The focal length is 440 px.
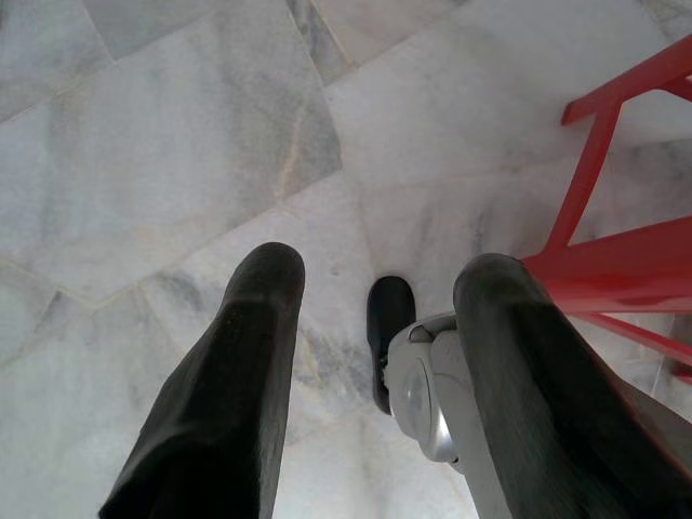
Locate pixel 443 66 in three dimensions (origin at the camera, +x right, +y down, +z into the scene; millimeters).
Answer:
(151, -303, 688)

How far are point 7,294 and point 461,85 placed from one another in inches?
30.87

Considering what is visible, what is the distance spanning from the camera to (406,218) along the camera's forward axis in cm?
66.8

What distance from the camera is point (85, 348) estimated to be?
671mm

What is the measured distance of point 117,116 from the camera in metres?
0.70

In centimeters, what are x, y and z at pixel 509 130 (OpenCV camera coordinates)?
(25.2, -19.9, 67.8)

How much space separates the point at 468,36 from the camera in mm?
692

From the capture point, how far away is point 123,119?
69.6 cm

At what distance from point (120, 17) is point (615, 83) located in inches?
29.79

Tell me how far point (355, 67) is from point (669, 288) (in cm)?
53.1

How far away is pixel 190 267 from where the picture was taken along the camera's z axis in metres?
0.67

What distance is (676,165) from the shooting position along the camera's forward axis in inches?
26.41

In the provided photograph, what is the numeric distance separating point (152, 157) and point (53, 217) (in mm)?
184

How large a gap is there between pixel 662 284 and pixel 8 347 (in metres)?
0.86

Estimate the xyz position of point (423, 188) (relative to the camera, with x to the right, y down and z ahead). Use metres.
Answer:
(0.115, -0.107, 0.671)

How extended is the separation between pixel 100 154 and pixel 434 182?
1.741 ft

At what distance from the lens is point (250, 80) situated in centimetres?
69.1

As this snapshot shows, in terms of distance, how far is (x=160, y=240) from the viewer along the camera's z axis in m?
0.68
